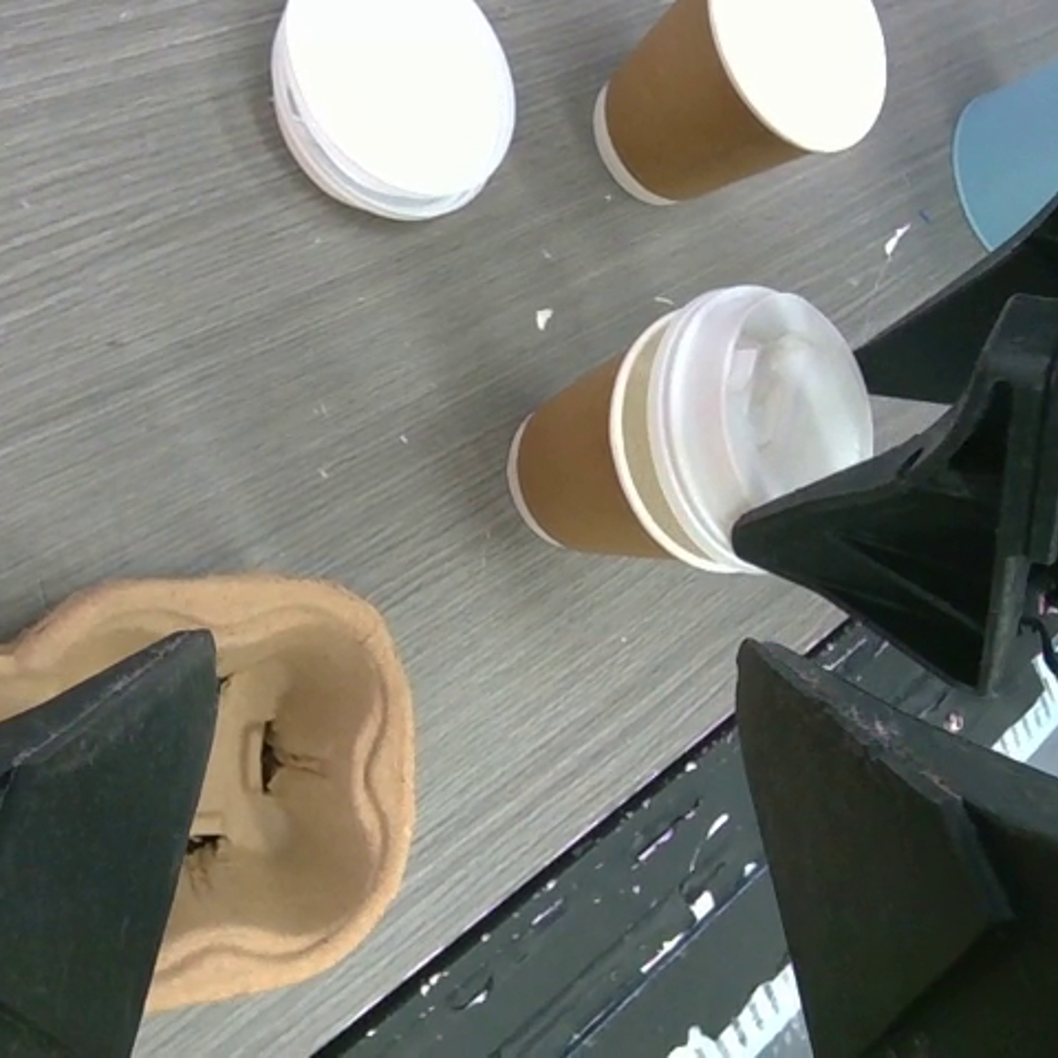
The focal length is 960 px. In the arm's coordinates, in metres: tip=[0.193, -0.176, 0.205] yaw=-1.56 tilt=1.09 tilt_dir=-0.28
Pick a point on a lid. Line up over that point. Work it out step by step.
Lid: pixel (402, 78)
Spot straight below the gripper: (262, 658)
Gap right in the picture ≈ 0.051 m
Gap up in the picture ≈ 0.204 m
Picture right, in the arm's axes = (cos(yaw), sin(yaw)) = (cos(-1.56), sin(-1.56)) = (0.011, -1.000)
Picture up, in the arm's axes = (-sin(yaw), cos(yaw)) = (1.000, 0.011)
Move = gap right * picture right + gap up * picture up = 0.051 * (0.011, -1.000) + 0.204 * (1.000, 0.011) = (0.205, -0.049) m
Target = tip + move = (0.193, -0.176) + (0.205, -0.049) = (0.398, -0.225) m
Distance to move = sqrt(0.205^2 + (-0.049)^2) = 0.211 m
Lined up before moving (within 0.02 m)? 0.211 >= 0.02, so no
